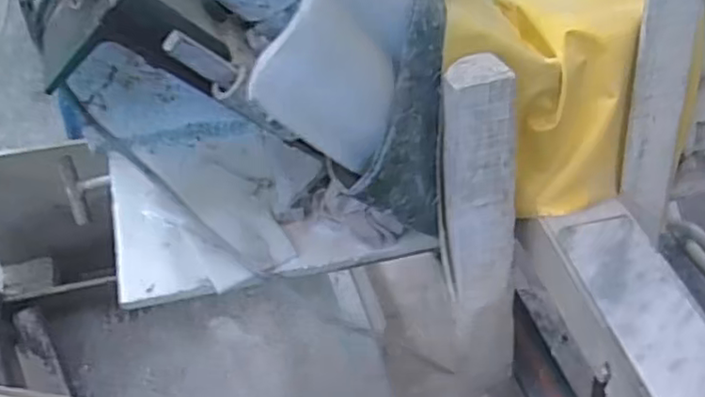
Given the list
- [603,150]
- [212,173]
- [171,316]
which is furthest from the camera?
[171,316]

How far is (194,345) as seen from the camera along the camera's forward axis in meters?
1.50

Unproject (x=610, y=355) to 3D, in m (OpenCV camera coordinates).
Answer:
(0.259, 0.157, 0.654)

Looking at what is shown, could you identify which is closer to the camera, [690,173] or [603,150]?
[603,150]

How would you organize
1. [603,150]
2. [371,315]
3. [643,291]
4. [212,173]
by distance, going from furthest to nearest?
[371,315] > [212,173] > [603,150] > [643,291]

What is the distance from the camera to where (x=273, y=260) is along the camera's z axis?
2.507ft

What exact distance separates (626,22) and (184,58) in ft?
1.51

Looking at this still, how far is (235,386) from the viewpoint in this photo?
1.43 metres

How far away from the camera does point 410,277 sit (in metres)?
1.54

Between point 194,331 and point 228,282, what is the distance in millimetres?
805

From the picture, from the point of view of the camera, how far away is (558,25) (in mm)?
748

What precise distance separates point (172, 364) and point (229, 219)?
2.739 feet

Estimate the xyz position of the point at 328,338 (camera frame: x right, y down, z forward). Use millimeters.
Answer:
(-51, 295, 1404)

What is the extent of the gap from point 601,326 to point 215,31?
0.47 m

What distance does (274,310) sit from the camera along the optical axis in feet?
4.78

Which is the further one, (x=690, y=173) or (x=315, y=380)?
(x=315, y=380)

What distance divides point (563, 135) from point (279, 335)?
89.3cm

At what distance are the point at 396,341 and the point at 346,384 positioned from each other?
0.22 m

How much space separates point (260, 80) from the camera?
544 mm

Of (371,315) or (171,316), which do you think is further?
(171,316)

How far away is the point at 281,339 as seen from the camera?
56.93 inches

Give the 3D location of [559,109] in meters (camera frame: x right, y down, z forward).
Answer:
(0.225, -0.096, 0.717)

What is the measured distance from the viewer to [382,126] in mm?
627
